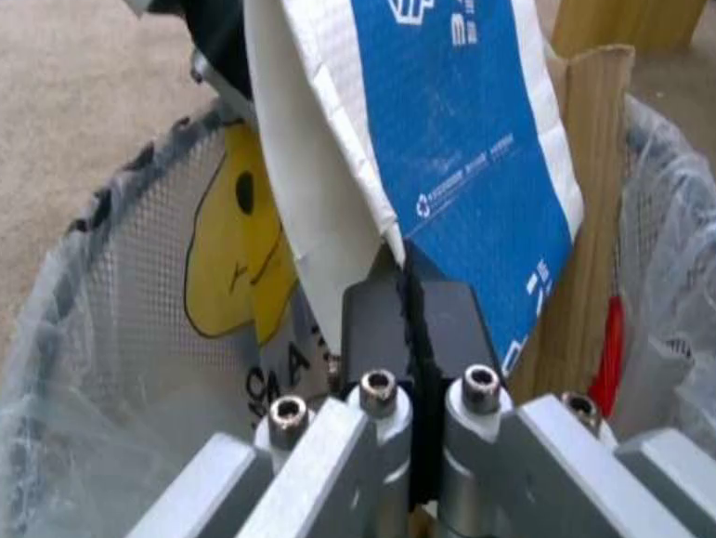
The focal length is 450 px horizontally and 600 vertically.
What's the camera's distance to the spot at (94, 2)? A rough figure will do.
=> In this image, the depth of the spot at (94, 2) is roughly 1049 mm.
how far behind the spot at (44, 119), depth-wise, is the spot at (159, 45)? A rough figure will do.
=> The spot at (159, 45) is more remote from the camera than the spot at (44, 119) by 166 mm.
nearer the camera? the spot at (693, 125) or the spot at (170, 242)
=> Between the spot at (693, 125) and the spot at (170, 242), the one that comes first in depth is the spot at (170, 242).
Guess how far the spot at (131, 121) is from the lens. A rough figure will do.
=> From where the picture was taken, the spot at (131, 121) is about 780 mm away.
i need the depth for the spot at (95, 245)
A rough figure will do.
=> Looking through the camera, the spot at (95, 245) is about 143 mm away.
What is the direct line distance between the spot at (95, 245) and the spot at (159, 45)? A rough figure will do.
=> Going straight from the spot at (95, 245) to the spot at (159, 45) covers 927 mm.
